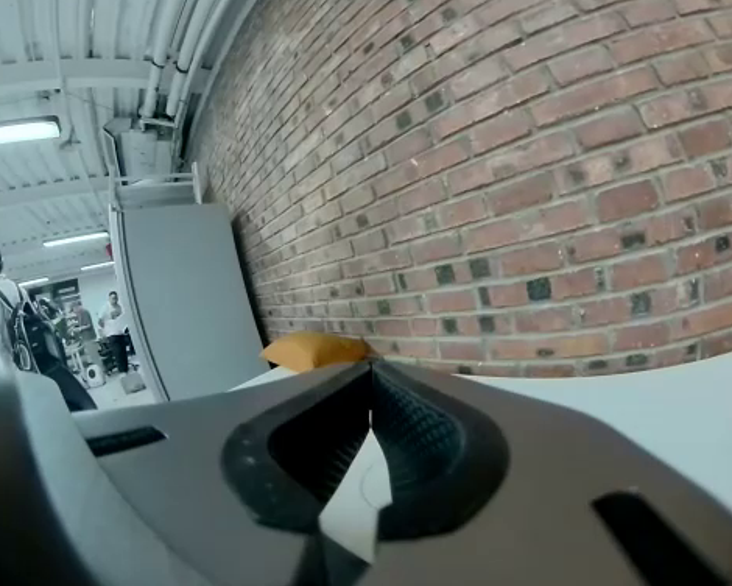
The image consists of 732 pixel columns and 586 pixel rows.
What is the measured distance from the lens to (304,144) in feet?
2.13

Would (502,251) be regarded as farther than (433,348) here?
No

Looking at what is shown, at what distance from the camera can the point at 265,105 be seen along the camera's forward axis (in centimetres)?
73.4

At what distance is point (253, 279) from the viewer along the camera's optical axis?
118.5cm

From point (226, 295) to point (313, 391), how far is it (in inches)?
44.97

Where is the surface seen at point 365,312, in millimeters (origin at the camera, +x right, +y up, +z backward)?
(-2, -57, -688)

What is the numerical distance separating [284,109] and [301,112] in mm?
124

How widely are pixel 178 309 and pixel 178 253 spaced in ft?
0.80

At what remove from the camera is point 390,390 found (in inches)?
3.85

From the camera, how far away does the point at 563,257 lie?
0.33m

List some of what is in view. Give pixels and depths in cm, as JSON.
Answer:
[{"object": "brick wall", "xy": [566, 139], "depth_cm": 26.2}]

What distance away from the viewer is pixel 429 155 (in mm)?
422

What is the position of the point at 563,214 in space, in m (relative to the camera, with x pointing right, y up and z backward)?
(0.331, 0.119, -0.311)

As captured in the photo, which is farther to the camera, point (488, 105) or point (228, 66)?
point (228, 66)

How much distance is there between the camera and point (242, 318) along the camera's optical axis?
3.555 ft

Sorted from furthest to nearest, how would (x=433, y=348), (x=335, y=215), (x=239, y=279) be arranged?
1. (x=239, y=279)
2. (x=335, y=215)
3. (x=433, y=348)

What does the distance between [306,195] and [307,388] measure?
2.427 ft

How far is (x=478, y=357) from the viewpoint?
19.58 inches
